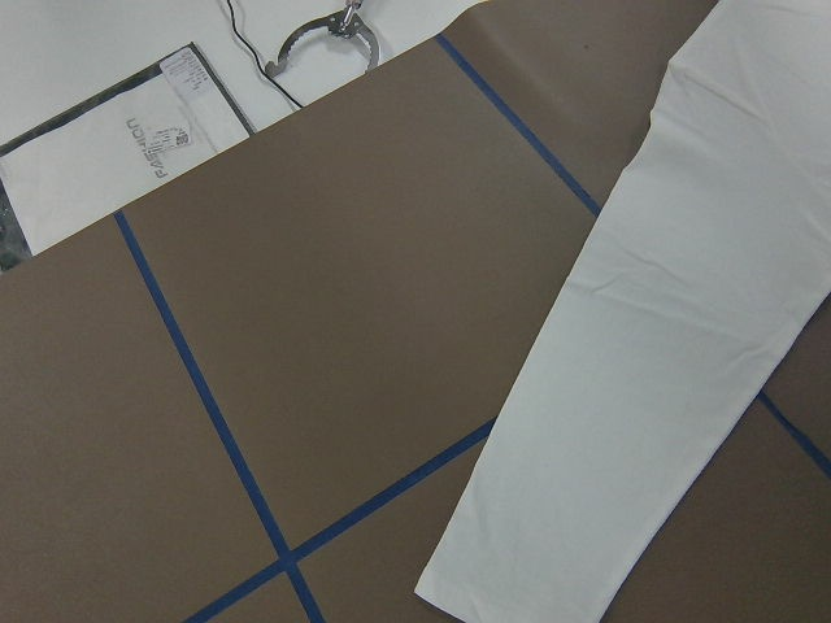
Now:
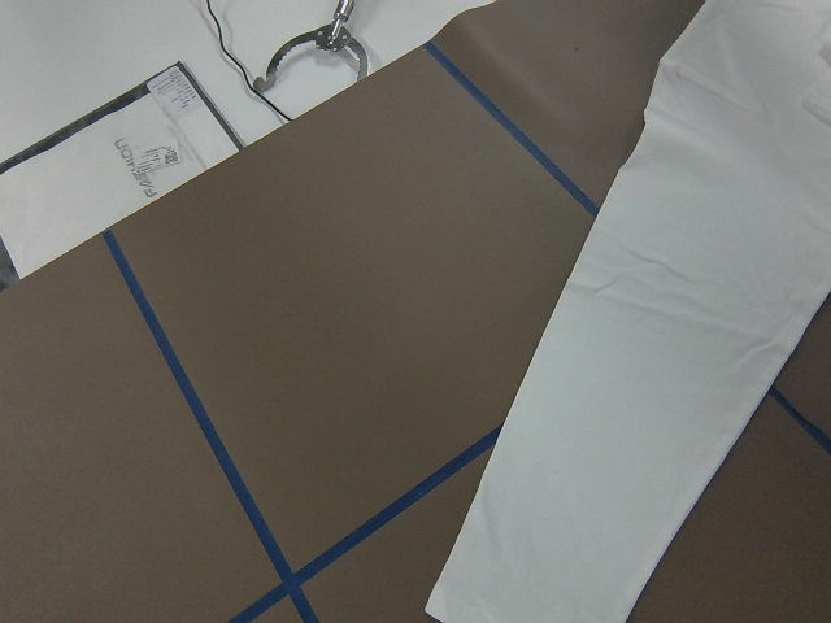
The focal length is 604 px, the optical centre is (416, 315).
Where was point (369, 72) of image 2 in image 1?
[380, 61]
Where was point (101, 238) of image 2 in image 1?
[113, 218]
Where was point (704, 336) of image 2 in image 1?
[697, 339]
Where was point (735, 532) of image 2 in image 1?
[716, 530]
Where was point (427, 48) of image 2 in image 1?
[438, 40]
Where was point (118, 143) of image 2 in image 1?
[130, 122]
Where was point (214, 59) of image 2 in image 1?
[226, 40]
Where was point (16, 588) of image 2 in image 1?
[24, 555]
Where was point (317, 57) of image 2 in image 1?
[329, 44]
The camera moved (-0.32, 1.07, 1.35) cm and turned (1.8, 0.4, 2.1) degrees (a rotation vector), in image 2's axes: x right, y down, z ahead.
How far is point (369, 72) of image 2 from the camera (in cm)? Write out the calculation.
Same point in image 1: (380, 61)
Lens distortion: small
Corrected for the turn = (380, 61) rotated by (-1.8, -0.4, -2.1) degrees = (367, 84)
Shift in y = 84 - 72 = 12 px
Pixels from centre = 84 - 315 = -231 px
Depth = (focal length * move down - pixels from centre * move ahead) / shift = (604 * 1.07 - (-231) * 1.35) / 12 = (646.28 - (-311.85)) / 12 = 958.13 / 12 = 79.8 cm
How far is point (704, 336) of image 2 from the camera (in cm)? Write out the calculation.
Same point in image 1: (697, 339)
Lens distortion: small
Corrected for the turn = (697, 339) rotated by (-1.8, -0.4, -2.1) degrees = (693, 348)
Shift in y = 348 - 336 = 12 px
Pixels from centre = 348 - 315 = 33 px
Depth = (focal length * move down - pixels from centre * move ahead) / shift = (604 * 1.07 - 33 * 1.35) / 12 = (646.28 - 44.55) / 12 = 601.73 / 12 = 50.1 cm
